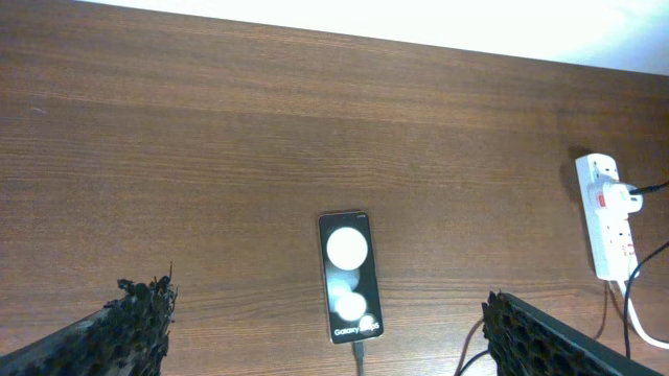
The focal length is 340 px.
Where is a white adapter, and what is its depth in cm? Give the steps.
Location: (609, 203)
Edge pixels: (604, 155), (627, 278)
Span in pixels = √((627 - 604)² + (278 - 155)²) = 125 px
True span ≈ 20.4 cm
Distance from the camera = focal length × true span / span in pixels = 340 × 20.4 / 125 = 55.5 cm
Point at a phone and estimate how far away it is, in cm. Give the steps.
Location: (347, 250)
Edge pixels: (343, 213), (357, 340)
Span in pixels = √((357 - 343)² + (340 - 213)²) = 128 px
True span ≈ 16.5 cm
Distance from the camera = focal length × true span / span in pixels = 340 × 16.5 / 128 = 43.8 cm
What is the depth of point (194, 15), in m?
0.492
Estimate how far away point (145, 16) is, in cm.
47.6
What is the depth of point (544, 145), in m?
0.584
